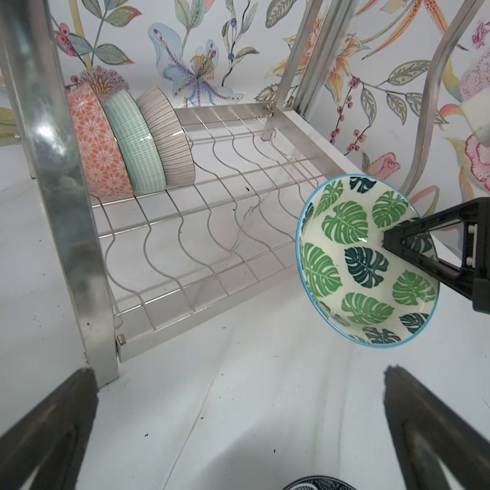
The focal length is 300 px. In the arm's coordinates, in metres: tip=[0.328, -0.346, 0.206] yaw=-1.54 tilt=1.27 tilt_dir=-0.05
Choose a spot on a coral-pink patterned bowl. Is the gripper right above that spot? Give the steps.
Coral-pink patterned bowl: pixel (108, 180)
Spot straight below the gripper: (173, 481)
Gap right in the picture ≈ -0.102 m
Gap up in the picture ≈ 0.204 m
Picture right, in the arm's axes = (cos(yaw), sin(yaw)) = (cos(-1.54), sin(-1.54)) = (0.031, -1.000)
Picture up, in the arm's axes = (-sin(yaw), cos(yaw)) = (1.000, 0.031)
Move = gap right × picture right + gap up × picture up = -0.102 × (0.031, -1.000) + 0.204 × (1.000, 0.031) = (0.201, 0.108) m
New position = tip + move = (0.328, -0.346) + (0.201, 0.108) = (0.529, -0.238) m
Distance to move = √(0.201² + 0.108²) = 0.228 m
Lined up (within 0.02 m)? 0.228 ≥ 0.02, so no
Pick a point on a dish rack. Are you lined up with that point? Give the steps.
Dish rack: pixel (167, 256)
Spot straight below the gripper: (173, 481)
Gap right in the picture ≈ -0.036 m
Gap up in the picture ≈ 0.192 m
Picture right, in the arm's axes = (cos(yaw), sin(yaw)) = (cos(-1.54), sin(-1.54)) = (0.031, -1.000)
Picture up, in the arm's axes = (-sin(yaw), cos(yaw)) = (1.000, 0.031)
Move = gap right × picture right + gap up × picture up = -0.036 × (0.031, -1.000) + 0.192 × (1.000, 0.031) = (0.191, 0.042) m
New position = tip + move = (0.328, -0.346) + (0.191, 0.042) = (0.519, -0.304) m
Distance to move = √(0.191² + 0.042²) = 0.196 m
Lined up (within 0.02 m)? 0.196 ≥ 0.02, so no
